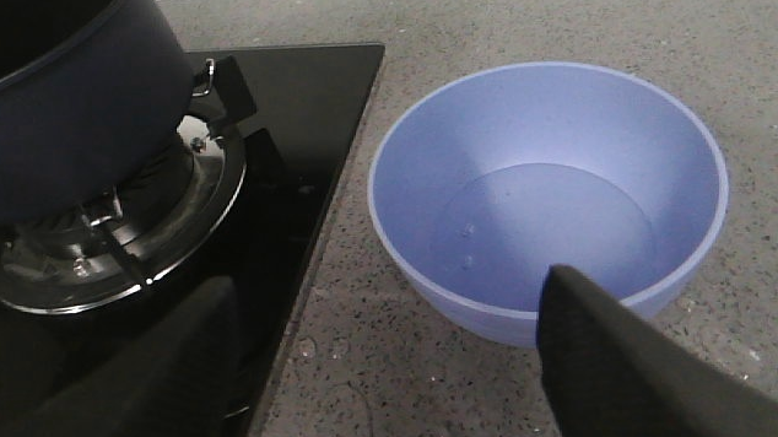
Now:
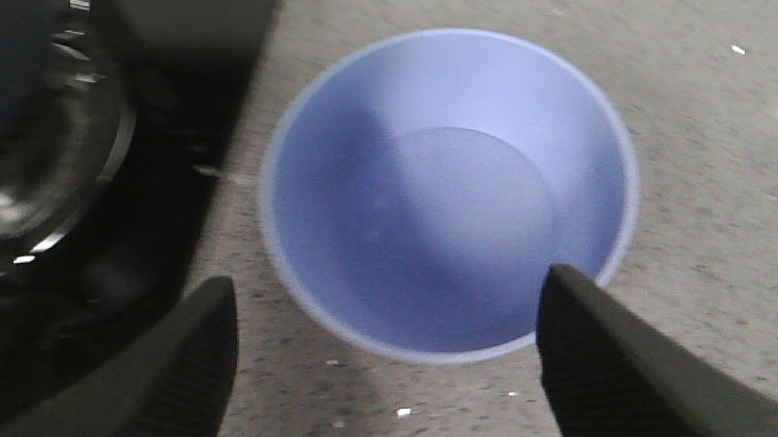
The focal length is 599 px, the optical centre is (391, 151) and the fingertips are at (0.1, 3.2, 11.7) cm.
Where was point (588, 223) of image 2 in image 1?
[682, 237]
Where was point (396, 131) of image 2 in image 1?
[485, 168]
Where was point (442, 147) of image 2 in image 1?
[530, 182]
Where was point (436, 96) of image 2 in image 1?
[522, 132]
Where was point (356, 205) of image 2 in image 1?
[451, 232]
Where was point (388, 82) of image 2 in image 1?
[476, 117]
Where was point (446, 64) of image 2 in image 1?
[530, 98]
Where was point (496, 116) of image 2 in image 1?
[583, 148]
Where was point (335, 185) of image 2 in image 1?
[431, 214]
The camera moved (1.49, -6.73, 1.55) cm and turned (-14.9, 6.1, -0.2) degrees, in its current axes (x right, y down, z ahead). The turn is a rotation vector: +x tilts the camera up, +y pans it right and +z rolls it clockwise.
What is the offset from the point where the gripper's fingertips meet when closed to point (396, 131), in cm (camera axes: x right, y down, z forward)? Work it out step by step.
In image 1: (485, 168)
Lens distortion: small
With the camera's turn undone = (485, 168) rotated by (14.9, -6.1, 0.2) degrees = (422, 10)
Parallax in y = 10 − 131 = -121 px
Pixels from centre = 10 − 151 = -141 px
Depth = (focal length × move down − pixels from centre × move ahead) / parallax = (599 × (-6.73) − (-141) × 1.55) / (-121) = (-4031.27 − (-218.55)) / (-121) = -3812.72 / (-121) = 31.5 cm
Right of the camera = (x − centre x) × depth / focal length = (396 − 391) × 31.5 / 599 = 0.3 cm
Down from the camera = (y − centre y) × depth / focal length = (131 − 151) × 31.5 / 599 = -1.1 cm
From the fingertips = (right, down, depth) − fingertips = (0.3, -1.1, 31.5) − (0.1, 3.2, 11.7) = (0.2, -4.3, 19.8) cm
Between the fingers? no
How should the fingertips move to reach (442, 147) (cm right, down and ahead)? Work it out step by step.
In image 1: (530, 182)
Lens distortion: small
With the camera's turn undone = (530, 182) rotated by (14.9, -6.1, 0.2) degrees = (466, 26)
Parallax in y = 26 − 147 = -121 px
Pixels from centre = 26 − 151 = -125 px
Depth = (focal length × move down − pixels from centre × move ahead) / parallax = (599 × (-6.73) − (-125) × 1.55) / (-121) = (-4031.27 − (-193.75)) / (-121) = -3837.52 / (-121) = 31.7 cm
Right of the camera = (x − centre x) × depth / focal length = (442 − 391) × 31.7 / 599 = 2.7 cm
Down from the camera = (y − centre y) × depth / focal length = (147 − 151) × 31.7 / 599 = -0.2 cm
From the fingertips = (right, down, depth) − fingertips = (2.7, -0.2, 31.7) − (0.1, 3.2, 11.7) = (2.6, -3.4, 20.0) cm
Between the fingers? no
